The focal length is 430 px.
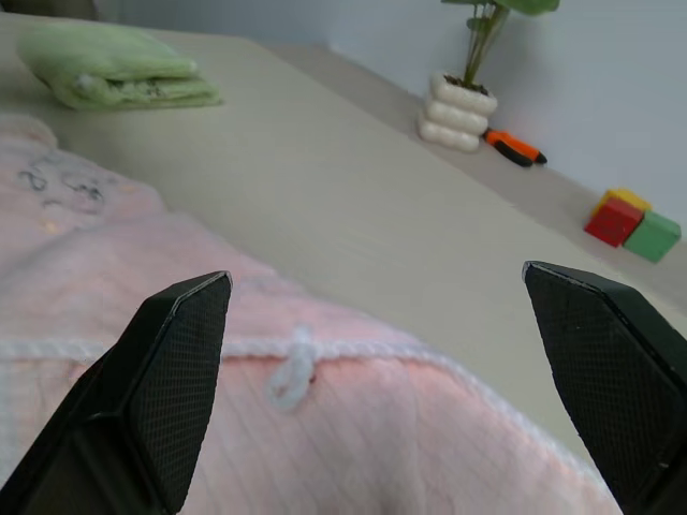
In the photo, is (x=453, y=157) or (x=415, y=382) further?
(x=453, y=157)

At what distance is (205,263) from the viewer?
0.826ft

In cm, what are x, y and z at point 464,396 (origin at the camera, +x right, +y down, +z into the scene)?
(7.0, 7.8, 23.6)

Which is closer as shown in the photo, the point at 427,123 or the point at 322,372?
the point at 322,372

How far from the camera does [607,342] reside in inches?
2.80

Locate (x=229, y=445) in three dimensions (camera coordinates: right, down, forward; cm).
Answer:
(-4.6, 7.9, 17.6)

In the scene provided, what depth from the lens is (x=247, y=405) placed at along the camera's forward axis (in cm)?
19.1

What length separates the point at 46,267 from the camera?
200 millimetres

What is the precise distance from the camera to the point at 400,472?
7.37 inches

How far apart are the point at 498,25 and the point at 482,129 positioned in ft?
0.428

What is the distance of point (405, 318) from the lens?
27.7cm

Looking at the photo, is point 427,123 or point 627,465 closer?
point 627,465

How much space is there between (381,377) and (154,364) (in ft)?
0.592

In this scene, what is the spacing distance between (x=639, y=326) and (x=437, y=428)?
0.552 ft

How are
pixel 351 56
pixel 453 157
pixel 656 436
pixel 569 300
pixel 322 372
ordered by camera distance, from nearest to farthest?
1. pixel 656 436
2. pixel 569 300
3. pixel 322 372
4. pixel 453 157
5. pixel 351 56

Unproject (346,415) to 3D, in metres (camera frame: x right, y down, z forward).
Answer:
(0.003, 0.076, 0.203)

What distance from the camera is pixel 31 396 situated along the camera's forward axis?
0.176m

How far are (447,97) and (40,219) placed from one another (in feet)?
1.607

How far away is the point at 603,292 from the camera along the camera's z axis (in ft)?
0.243

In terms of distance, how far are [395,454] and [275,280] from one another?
4.84 inches

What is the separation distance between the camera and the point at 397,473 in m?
0.187

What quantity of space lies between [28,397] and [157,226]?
11.0cm

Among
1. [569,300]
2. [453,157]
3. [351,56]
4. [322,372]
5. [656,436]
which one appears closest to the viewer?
[656,436]
